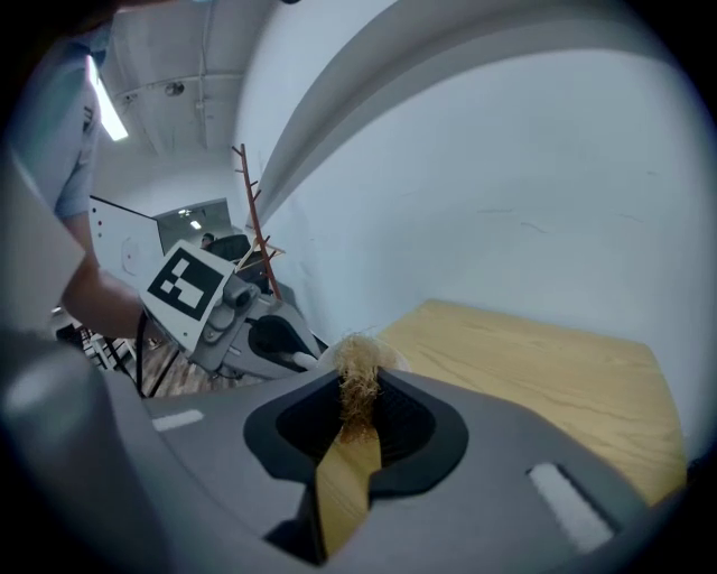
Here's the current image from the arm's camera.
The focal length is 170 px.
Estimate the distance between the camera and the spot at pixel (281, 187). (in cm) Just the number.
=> 103
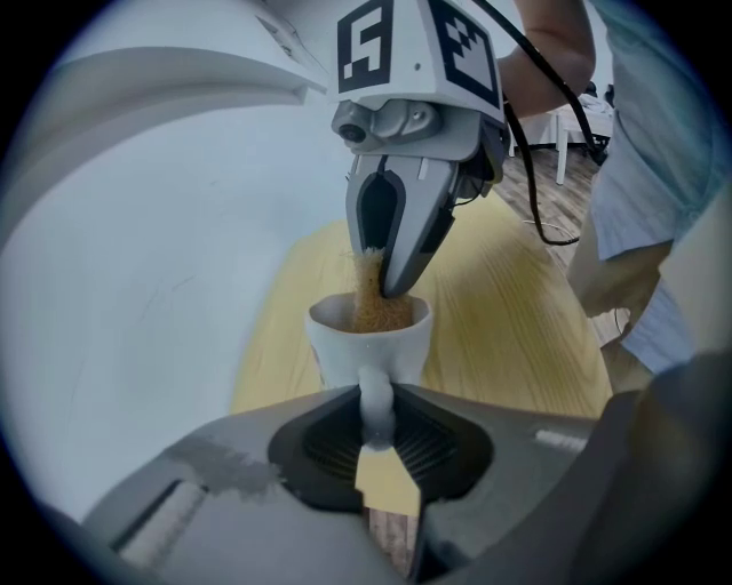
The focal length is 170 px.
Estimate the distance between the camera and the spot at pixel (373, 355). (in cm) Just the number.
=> 11
